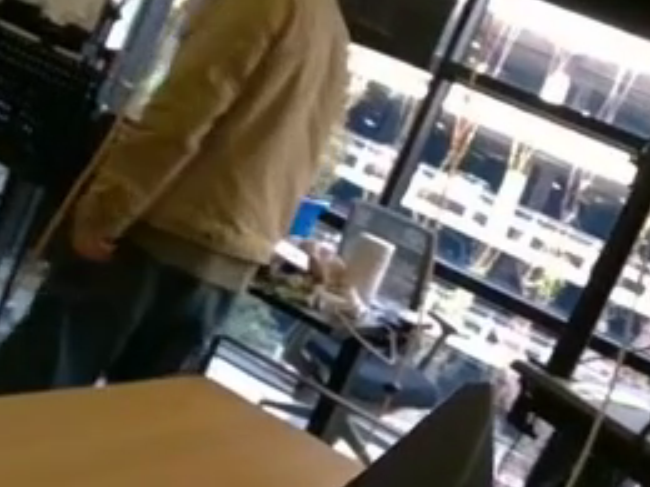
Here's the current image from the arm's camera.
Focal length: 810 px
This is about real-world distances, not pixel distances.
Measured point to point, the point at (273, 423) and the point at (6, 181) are 2.5 m apart.
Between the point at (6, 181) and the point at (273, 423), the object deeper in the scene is the point at (6, 181).
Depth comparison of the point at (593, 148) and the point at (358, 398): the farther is the point at (593, 148).
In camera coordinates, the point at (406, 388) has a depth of 2.9 m.
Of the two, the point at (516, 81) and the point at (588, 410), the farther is the point at (516, 81).
